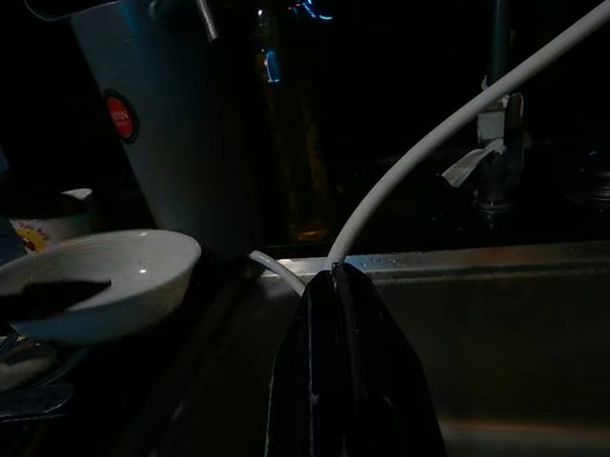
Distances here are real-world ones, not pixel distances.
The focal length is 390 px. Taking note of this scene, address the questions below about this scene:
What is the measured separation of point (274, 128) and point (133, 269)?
0.189 m

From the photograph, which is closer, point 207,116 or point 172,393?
point 172,393

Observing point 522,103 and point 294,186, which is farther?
point 294,186

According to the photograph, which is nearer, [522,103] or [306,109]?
[522,103]

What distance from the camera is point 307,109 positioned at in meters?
0.368

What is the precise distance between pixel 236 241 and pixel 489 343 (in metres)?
0.272

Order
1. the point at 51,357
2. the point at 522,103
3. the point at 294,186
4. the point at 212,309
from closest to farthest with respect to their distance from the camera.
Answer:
the point at 51,357
the point at 522,103
the point at 212,309
the point at 294,186

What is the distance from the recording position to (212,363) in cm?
32.3

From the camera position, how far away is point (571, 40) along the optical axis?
223mm

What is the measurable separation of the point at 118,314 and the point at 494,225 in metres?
0.342

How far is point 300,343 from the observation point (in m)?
0.076

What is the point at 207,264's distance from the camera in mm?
395

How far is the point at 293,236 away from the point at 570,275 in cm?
26.6

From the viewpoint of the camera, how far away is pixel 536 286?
13.62 inches

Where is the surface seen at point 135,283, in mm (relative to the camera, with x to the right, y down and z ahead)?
(-153, 56, 347)

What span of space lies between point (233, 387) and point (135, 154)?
0.754 feet

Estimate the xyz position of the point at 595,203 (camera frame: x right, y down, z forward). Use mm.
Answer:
(275, -17, 359)

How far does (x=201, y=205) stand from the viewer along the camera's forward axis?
37.0 cm

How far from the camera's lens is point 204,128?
1.135ft

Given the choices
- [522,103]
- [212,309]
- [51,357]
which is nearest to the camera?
[51,357]

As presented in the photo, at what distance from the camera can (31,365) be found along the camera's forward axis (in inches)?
9.78

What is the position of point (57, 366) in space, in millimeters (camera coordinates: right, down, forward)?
(-159, 94, 244)

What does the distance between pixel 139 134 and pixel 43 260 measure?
0.139 meters
